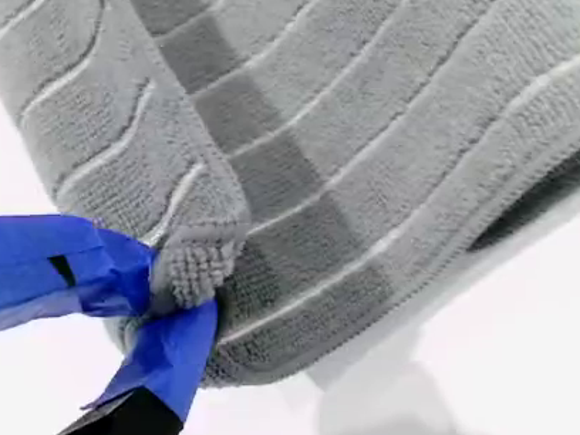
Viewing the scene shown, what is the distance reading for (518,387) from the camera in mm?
176

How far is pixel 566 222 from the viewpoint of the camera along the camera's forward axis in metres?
0.169

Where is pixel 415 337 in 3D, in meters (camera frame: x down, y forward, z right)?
(0.035, 0.189, 0.037)

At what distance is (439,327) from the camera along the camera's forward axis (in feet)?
0.611

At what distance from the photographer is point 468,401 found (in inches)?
7.20

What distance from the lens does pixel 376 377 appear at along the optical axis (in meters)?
0.196

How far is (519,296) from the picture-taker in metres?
0.175

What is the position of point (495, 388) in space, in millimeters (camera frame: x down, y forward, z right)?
(47, 179, 56)

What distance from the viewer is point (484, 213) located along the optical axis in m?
0.161

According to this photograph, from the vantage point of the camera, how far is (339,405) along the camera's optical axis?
202mm

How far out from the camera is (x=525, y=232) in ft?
0.571
